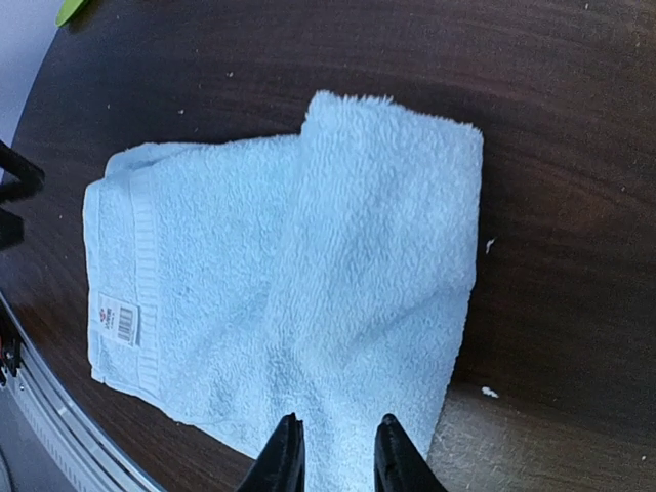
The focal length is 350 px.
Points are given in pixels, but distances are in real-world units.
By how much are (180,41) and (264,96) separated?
0.13 m

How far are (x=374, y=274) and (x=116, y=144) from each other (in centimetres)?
26.8

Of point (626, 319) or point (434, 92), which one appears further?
point (434, 92)

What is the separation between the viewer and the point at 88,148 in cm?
27.9

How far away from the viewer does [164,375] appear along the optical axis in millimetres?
192

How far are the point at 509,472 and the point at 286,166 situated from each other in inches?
7.42

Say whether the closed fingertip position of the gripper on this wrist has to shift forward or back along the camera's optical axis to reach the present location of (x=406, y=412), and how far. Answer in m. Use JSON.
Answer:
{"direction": "forward", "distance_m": 0.037}

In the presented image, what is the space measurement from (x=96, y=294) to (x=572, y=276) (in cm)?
30.1

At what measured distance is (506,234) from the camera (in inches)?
5.74

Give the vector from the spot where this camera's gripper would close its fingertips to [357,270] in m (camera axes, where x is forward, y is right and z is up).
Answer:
(0.027, 0.007, 0.046)

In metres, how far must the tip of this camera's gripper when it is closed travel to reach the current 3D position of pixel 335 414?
0.05

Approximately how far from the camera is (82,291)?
257 mm

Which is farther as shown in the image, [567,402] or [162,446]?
[162,446]

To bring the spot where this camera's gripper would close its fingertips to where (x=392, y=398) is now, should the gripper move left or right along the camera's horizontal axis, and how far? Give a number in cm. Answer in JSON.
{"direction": "right", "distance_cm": 2.2}

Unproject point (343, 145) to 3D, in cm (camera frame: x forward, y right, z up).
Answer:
(10.7, 0.3, 3.1)

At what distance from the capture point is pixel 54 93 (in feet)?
1.14

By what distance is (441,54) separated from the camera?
0.540 feet

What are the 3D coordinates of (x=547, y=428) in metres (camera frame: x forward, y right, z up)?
(0.127, 0.102, -0.088)

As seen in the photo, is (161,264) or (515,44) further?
(161,264)

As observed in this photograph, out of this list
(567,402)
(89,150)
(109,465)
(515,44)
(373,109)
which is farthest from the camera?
(89,150)

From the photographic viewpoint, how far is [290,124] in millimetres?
193

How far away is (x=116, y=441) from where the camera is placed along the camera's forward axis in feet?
0.75

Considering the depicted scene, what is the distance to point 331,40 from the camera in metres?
0.19

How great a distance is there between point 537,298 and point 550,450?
7.7 cm

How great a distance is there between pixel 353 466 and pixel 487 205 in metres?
0.14

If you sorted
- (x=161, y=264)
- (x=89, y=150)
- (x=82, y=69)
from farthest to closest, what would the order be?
(x=82, y=69), (x=89, y=150), (x=161, y=264)

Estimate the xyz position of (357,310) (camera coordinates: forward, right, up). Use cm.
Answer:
(12.3, 0.9, -2.4)
